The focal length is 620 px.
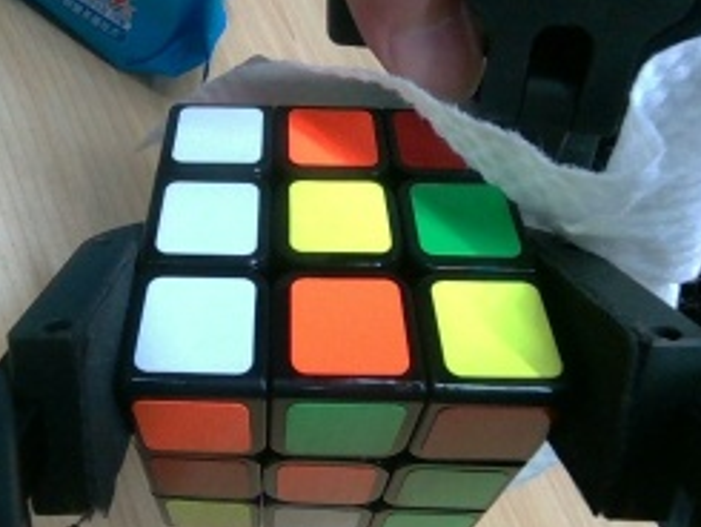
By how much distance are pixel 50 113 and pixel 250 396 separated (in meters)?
0.169

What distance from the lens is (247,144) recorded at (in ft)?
0.349

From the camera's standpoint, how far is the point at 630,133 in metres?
0.098

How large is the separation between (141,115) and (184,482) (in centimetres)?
18.2

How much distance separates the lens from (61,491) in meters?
0.069

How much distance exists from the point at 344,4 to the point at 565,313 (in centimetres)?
6.7

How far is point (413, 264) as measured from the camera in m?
0.092

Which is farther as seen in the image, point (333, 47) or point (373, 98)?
point (333, 47)

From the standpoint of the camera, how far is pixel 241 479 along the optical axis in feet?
0.309

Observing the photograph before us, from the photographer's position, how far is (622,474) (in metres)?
0.077

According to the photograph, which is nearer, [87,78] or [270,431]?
[270,431]

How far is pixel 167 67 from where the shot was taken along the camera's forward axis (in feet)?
0.810

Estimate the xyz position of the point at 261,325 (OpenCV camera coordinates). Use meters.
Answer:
(-0.012, 0.008, 0.083)

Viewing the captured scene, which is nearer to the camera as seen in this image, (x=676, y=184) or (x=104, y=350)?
(x=104, y=350)

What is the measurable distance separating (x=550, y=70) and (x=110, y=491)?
88 mm

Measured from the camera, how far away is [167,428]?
0.082 m

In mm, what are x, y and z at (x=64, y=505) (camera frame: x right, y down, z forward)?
(-34, 29, 70)

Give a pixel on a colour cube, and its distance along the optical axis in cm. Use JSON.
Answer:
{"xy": [333, 316], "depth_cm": 8.5}
